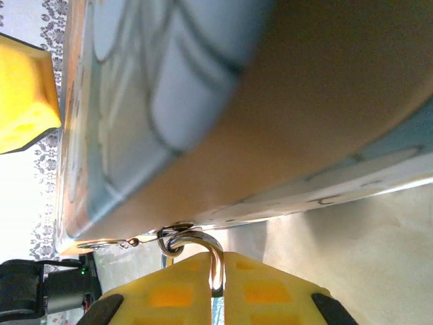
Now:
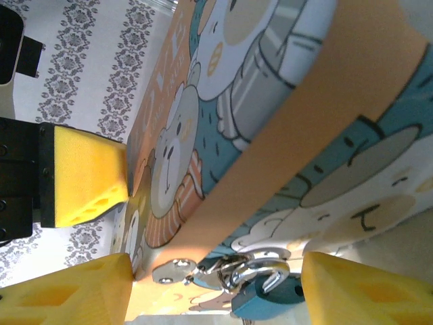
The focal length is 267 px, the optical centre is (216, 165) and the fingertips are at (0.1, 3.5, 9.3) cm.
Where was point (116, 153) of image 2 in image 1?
[29, 63]
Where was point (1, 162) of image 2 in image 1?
out of view
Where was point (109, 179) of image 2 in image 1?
[25, 97]
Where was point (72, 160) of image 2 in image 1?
out of view
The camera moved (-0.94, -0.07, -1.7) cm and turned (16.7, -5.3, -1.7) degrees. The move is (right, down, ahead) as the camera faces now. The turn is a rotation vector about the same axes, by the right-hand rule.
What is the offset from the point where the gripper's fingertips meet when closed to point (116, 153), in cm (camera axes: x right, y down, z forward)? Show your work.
Same point in image 1: (29, 63)
Lens distortion: small
With the camera's turn undone = (29, 63) rotated by (-16.7, 5.3, 1.7) degrees = (76, 144)
Disparity in x = 76 − 116 = -40 px
Pixels from centre = 76 − 216 = -140 px
Depth = (focal length × move right − pixels from centre × move ahead) / disparity = (267 × (-0.94) − (-140) × (-1.7)) / (-40) = (-250.98 − 238) / (-40) = -488.98 / (-40) = 12.2 cm
Right of the camera = (x − centre x) × depth / focal length = (116 − 216) × 12.2 / 267 = -4.6 cm
Down from the camera = (y − centre y) × depth / focal length = (153 − 165) × 12.2 / 267 = -0.5 cm
Offset = (right, down, depth) − fingertips = (-4.6, -0.5, 12.2) − (0.1, 3.5, 9.3) = (-4.7, -4.0, 2.9) cm
Between the fingers? no
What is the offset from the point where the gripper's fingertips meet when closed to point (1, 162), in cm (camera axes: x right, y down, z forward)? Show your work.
Same point in image 1: out of view, so can't triangulate
Estimated depth ≈ 14.6 cm
Right of the camera ≈ -11.9 cm
Down from the camera ≈ -0.1 cm
Offset = (right, down, depth) − fingertips = (-11.9, -0.1, 14.6) − (0.1, 3.5, 9.3) = (-12.0, -3.6, 5.3) cm
Between the fingers? no
